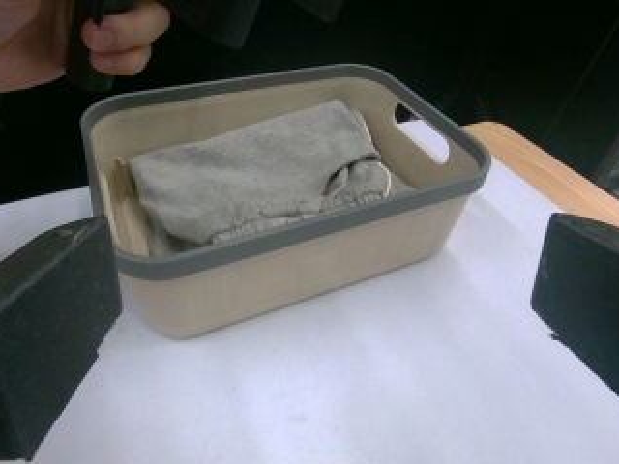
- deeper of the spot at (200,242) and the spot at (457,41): The spot at (457,41).
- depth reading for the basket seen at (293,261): 26.4 cm.
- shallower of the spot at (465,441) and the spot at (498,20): The spot at (465,441).
